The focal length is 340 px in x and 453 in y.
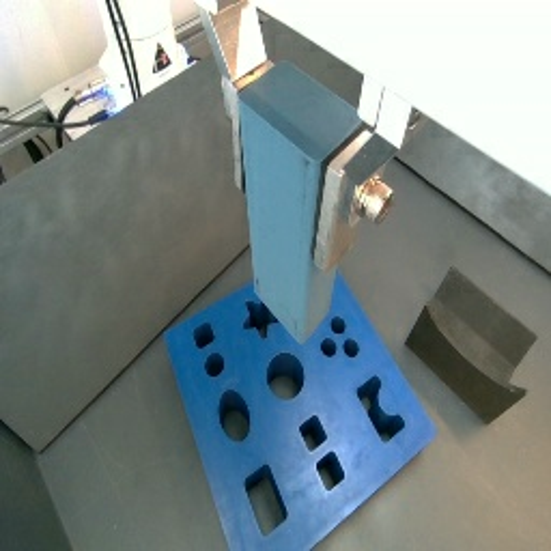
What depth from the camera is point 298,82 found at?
0.423 ft

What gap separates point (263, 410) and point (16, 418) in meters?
0.28

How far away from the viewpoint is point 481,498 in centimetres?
37.3

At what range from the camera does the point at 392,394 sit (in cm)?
37.3

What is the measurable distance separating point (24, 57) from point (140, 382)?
23.70 inches

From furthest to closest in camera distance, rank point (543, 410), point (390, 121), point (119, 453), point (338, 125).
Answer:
point (543, 410) > point (119, 453) > point (338, 125) > point (390, 121)

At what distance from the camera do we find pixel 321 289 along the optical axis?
0.17 m

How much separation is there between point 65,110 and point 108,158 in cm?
32.2

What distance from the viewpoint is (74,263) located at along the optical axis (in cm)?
39.4

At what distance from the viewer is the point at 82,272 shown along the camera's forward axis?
1.313ft

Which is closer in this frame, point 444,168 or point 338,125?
point 338,125

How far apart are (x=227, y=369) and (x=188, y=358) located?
4.7 cm

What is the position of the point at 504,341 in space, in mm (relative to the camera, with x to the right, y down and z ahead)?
(312, 63, 442)

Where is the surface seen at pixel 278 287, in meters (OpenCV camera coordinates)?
(0.005, 0.004, 0.174)

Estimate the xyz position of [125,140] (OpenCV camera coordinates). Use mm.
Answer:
(-178, -128, 417)

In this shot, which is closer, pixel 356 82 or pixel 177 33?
pixel 356 82

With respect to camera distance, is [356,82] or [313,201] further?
[356,82]

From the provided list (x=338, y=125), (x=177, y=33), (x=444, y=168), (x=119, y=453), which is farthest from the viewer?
(x=177, y=33)

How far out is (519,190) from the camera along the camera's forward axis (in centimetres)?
52.1

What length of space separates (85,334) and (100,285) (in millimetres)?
48

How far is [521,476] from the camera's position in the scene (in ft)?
1.26

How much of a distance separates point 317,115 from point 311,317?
8.2cm

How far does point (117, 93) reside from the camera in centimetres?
57.7
